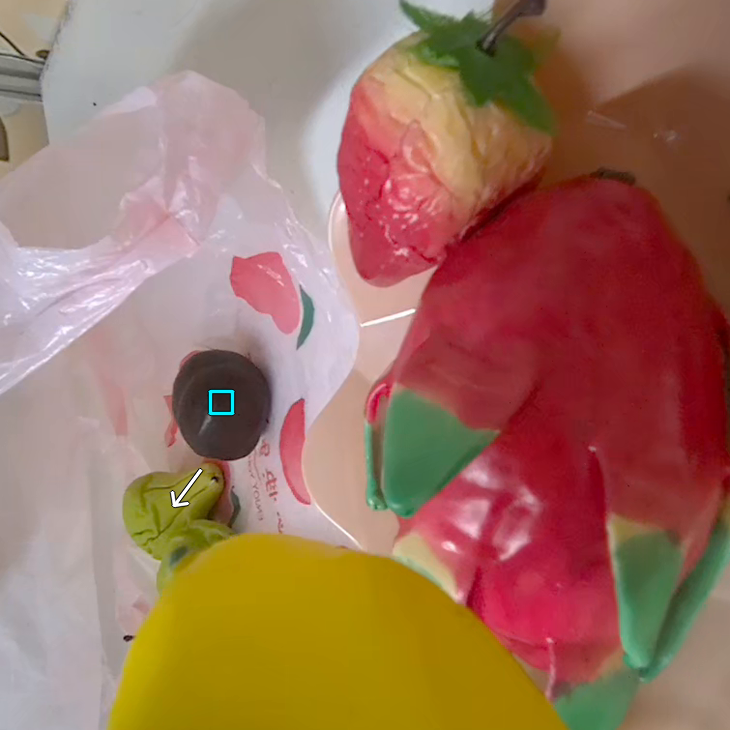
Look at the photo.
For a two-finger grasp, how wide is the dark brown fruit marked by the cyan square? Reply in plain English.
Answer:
About 6.0 cm.
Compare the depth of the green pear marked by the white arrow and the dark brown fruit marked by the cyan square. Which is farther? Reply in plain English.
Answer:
The farther one is the green pear.
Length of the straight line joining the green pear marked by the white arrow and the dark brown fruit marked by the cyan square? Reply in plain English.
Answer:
Estimated: 10.1 cm.
